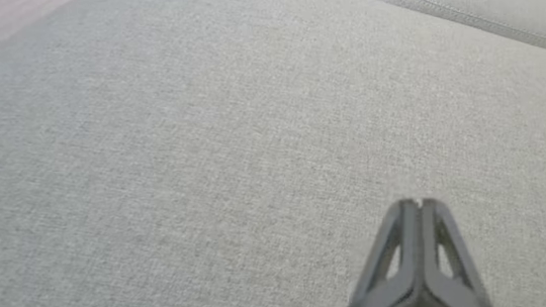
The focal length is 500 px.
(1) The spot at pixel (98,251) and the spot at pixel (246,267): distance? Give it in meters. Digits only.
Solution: 0.062
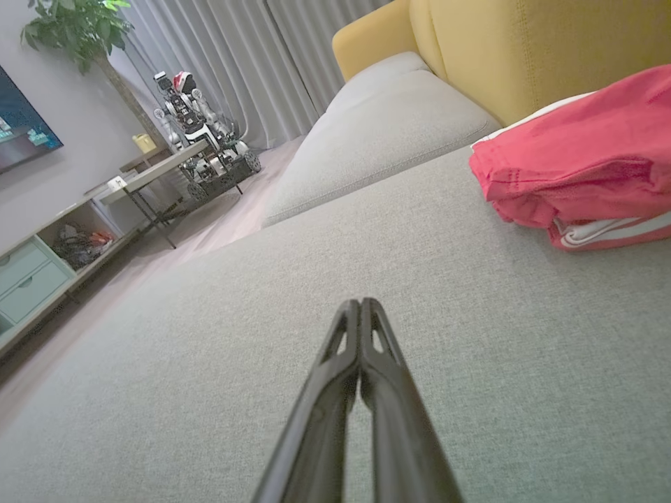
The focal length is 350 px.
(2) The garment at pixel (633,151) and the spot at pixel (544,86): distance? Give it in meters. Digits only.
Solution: 0.444
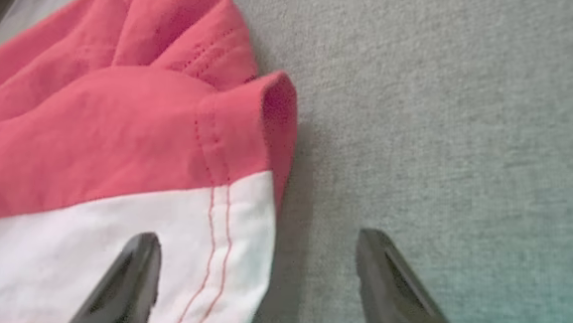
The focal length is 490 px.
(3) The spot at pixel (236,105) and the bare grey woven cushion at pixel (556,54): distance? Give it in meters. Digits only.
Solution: 0.087
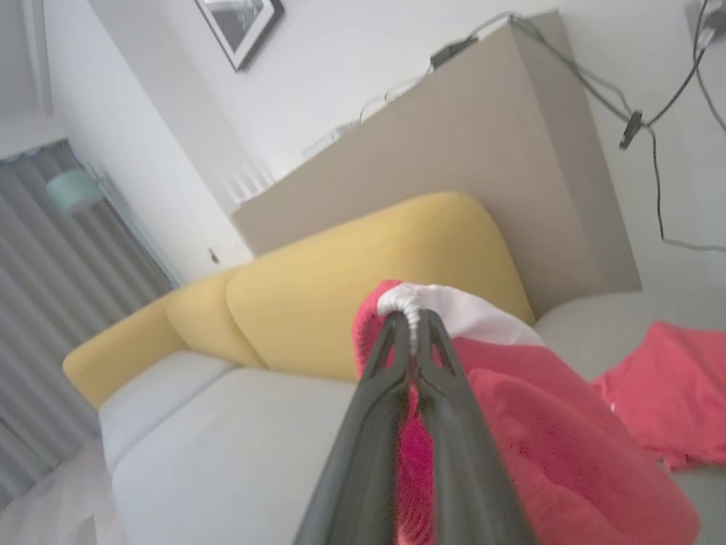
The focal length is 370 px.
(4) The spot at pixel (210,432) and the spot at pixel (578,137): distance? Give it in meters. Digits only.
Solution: 1.189
